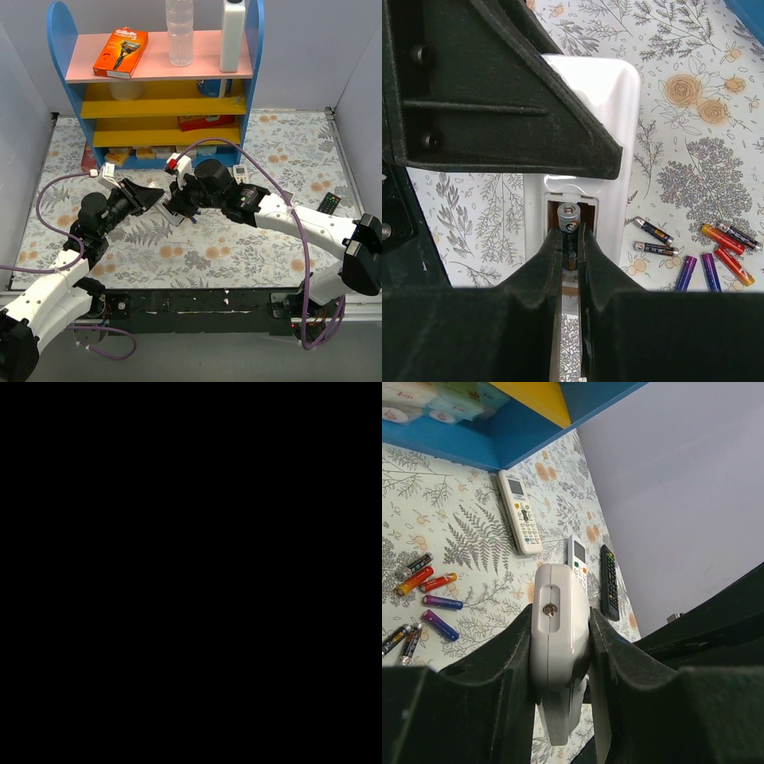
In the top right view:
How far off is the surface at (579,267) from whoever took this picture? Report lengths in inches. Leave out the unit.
4
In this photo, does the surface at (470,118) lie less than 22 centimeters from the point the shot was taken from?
yes
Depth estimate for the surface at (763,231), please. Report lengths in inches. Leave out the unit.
12
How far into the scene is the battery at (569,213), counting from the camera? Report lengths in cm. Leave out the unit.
14
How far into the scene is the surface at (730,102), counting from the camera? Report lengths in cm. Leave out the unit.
34
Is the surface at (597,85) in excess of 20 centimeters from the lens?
no
